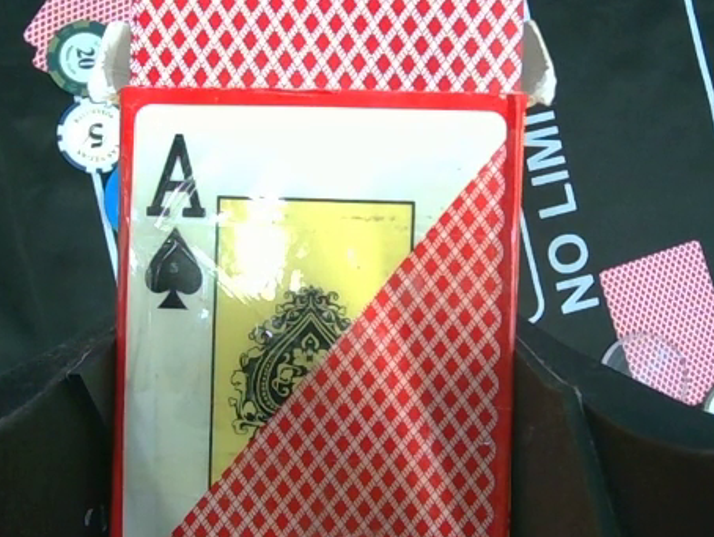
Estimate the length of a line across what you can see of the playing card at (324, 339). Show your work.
Real size ~ 6.1 cm
Opposite edges: (122, 336), (510, 343)
Size in pixels = sqrt((510 - 122)**2 + (343 - 336)**2) = 388 px
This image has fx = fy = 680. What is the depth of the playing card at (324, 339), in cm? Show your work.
Depth = focal length * real size / size in pixels = 680 * 6.1 / 388 = 10.7 cm
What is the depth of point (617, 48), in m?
0.38
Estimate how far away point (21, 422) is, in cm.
7.9
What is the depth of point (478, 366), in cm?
10.6
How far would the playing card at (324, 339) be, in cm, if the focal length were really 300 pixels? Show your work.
Depth = focal length * real size / size in pixels = 300 * 6.1 / 388 = 4.7 cm
